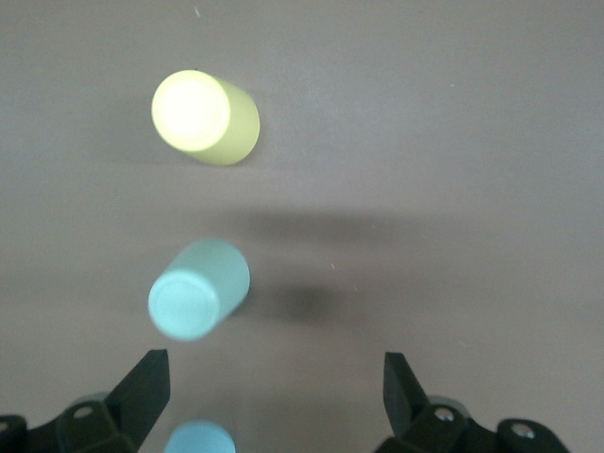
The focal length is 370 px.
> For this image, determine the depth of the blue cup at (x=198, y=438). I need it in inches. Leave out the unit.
14.8
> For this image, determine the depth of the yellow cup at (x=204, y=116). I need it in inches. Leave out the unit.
10.2
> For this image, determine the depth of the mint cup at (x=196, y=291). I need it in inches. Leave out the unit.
10.9
